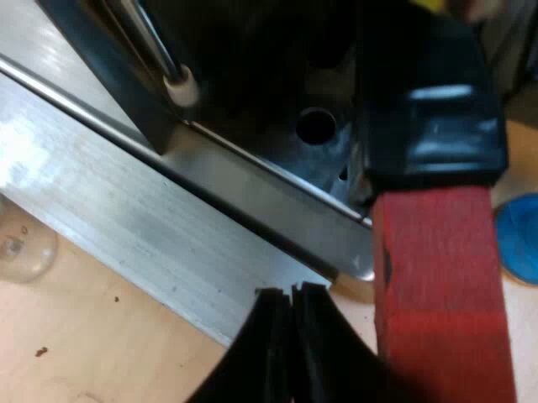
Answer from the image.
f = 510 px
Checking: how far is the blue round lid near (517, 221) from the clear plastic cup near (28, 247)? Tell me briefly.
approx 25 centimeters

